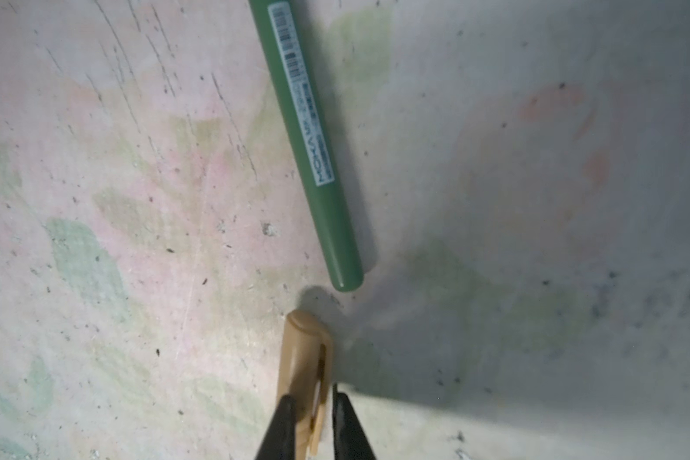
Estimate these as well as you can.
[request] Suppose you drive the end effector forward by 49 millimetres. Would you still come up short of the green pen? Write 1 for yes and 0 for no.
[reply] 0
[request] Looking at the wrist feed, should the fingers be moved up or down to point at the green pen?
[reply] The answer is up.
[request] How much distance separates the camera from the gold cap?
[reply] The depth is 97 millimetres.
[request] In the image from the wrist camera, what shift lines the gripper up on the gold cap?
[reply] Just 1 millimetre left and 13 millimetres up.
